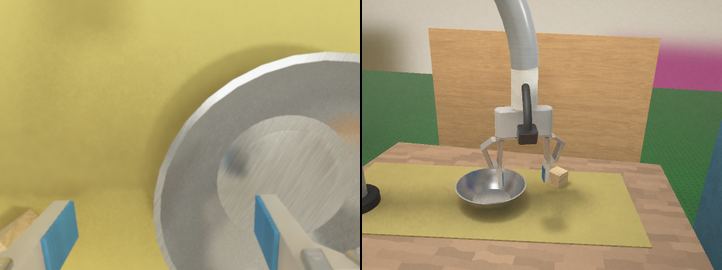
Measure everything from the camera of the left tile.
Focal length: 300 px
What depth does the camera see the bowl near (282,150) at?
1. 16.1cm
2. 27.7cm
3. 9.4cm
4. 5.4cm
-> 1.
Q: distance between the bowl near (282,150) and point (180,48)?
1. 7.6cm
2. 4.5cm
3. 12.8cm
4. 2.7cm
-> 1.
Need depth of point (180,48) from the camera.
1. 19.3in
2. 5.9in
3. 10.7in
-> 2.
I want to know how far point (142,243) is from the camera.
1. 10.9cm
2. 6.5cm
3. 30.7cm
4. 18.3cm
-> 4.
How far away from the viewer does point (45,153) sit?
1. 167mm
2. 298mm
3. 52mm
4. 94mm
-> 1.
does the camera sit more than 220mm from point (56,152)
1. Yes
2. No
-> 2.
